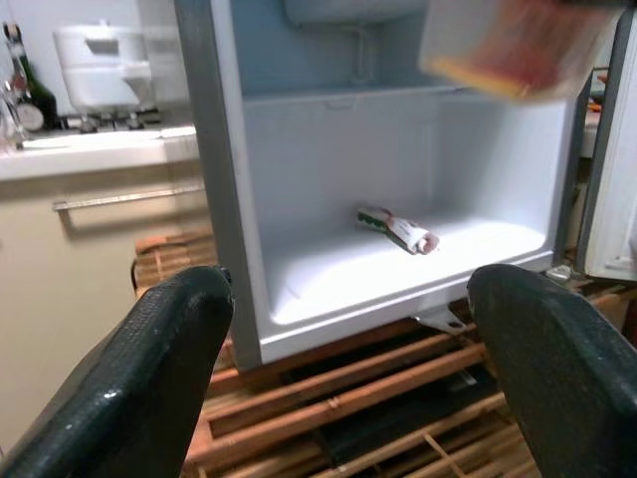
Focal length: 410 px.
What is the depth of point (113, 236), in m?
0.70
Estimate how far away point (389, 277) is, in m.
0.44
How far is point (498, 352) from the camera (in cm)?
9.1
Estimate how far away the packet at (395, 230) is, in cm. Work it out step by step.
Physical size ≈ 3.1 cm
Endpoints: (390, 239), (403, 218)
Size in the image = sqrt((403 - 390)^2 + (239 - 218)^2) = 25 px
Depth = focal length * physical size / size in the image = 410 * 3.1 / 25 = 50.8 cm
